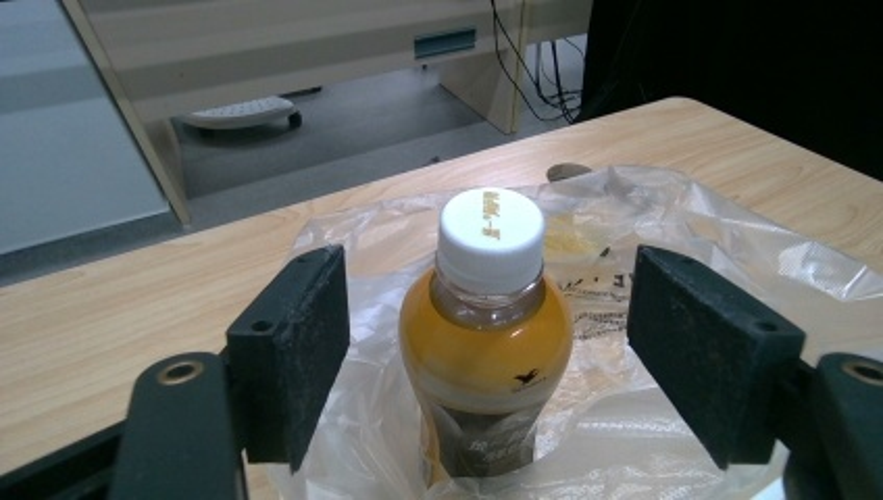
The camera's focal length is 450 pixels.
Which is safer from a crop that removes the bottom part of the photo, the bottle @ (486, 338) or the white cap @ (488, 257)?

the white cap

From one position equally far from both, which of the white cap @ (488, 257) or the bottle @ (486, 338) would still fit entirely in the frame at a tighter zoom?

the white cap

